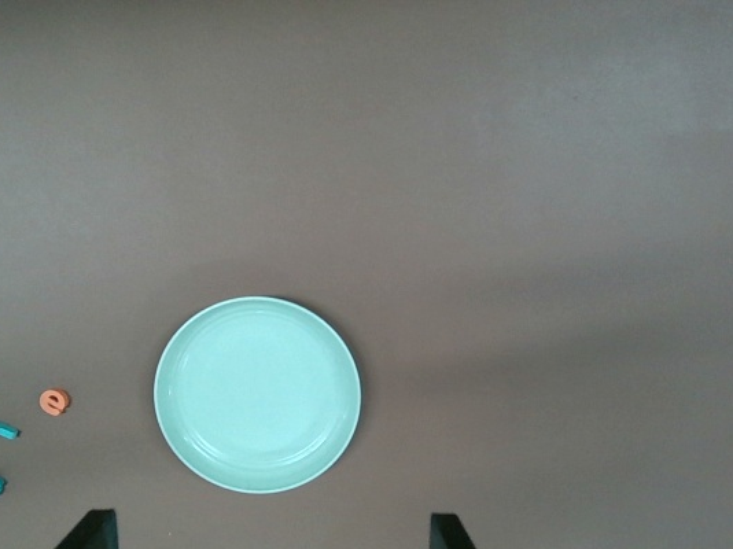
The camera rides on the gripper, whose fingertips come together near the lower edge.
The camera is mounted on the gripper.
In this image, the blue plate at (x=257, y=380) sits on the gripper's left.
Along where the gripper points, the separation between its tips and the blue plate is 36.3 cm.
